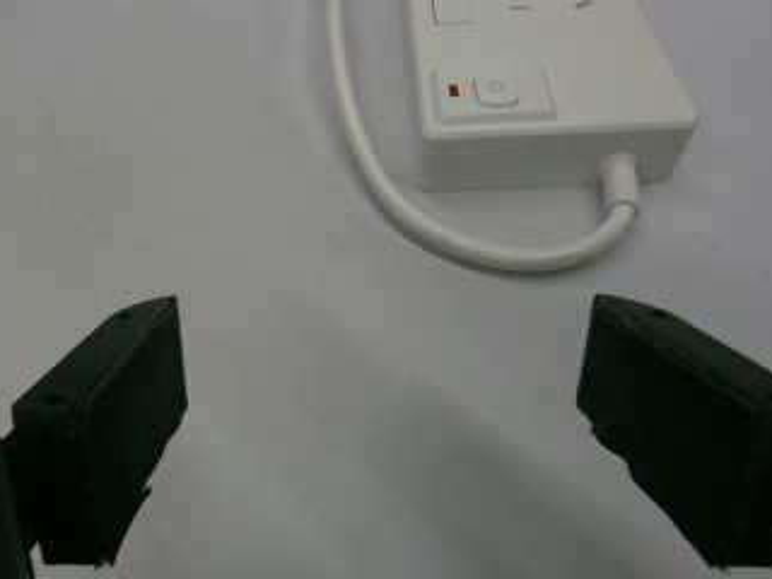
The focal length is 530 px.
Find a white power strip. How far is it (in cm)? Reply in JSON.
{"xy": [551, 90], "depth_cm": 17.4}
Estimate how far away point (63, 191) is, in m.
0.205
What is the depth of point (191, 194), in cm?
19.8
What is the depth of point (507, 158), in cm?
17.4
